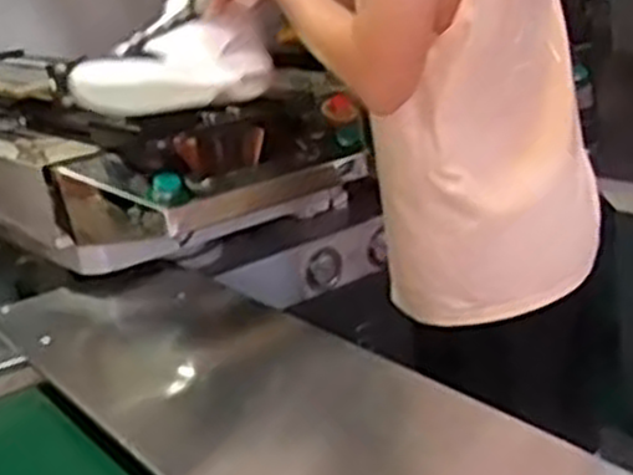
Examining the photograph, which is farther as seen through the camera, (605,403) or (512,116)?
(605,403)

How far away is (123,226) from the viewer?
1490 millimetres

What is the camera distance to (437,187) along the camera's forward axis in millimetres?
1094

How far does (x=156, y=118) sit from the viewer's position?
1.321 m

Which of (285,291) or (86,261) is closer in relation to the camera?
(86,261)

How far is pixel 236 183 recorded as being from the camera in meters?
1.428

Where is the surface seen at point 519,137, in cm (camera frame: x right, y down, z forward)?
(24.3, -12.0, 113.5)

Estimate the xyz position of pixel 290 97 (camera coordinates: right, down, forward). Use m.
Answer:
(-0.040, -0.219, 1.504)

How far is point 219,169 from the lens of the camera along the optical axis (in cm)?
151.1

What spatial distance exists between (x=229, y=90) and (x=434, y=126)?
311mm

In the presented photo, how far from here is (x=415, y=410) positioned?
3.355 ft

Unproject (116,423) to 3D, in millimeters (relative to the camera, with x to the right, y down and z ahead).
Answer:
(-272, 253, 1320)

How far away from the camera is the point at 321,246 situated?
179.6cm

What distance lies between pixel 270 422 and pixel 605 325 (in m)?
1.081

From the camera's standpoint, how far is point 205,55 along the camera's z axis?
3.976ft

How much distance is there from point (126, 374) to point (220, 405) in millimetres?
145

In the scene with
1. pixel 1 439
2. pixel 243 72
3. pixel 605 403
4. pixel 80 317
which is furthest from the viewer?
pixel 605 403

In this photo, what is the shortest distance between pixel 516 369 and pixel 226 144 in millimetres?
1013

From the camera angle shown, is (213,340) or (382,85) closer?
(382,85)

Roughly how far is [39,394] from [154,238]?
0.278 meters

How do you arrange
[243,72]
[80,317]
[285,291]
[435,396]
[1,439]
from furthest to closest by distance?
[285,291], [80,317], [243,72], [1,439], [435,396]

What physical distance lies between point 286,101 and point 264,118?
0.189 feet

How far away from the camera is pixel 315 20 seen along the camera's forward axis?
3.441 feet
